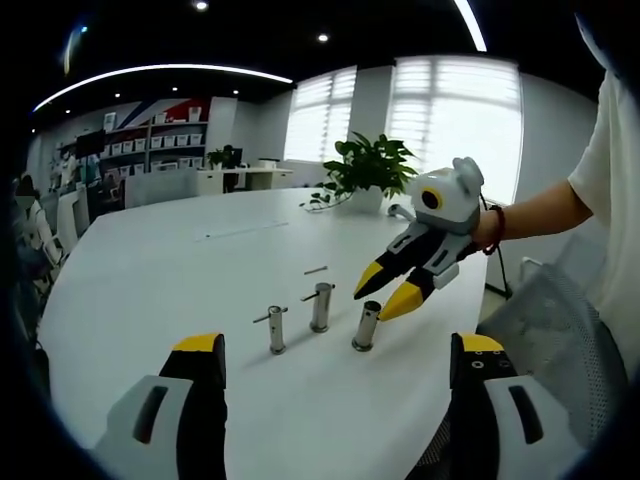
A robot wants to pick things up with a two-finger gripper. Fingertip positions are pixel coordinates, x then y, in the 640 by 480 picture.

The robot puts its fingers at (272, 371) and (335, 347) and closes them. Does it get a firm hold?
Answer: No

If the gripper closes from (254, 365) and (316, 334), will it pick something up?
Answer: No

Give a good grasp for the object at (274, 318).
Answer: [[264, 325], [284, 338]]

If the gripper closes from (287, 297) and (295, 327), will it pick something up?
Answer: No

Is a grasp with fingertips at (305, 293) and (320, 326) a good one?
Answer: Yes

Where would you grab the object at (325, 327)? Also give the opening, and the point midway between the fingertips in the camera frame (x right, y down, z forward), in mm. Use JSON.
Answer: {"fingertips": [[302, 298], [334, 321]], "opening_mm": 56, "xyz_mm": [-20, 78, 245]}

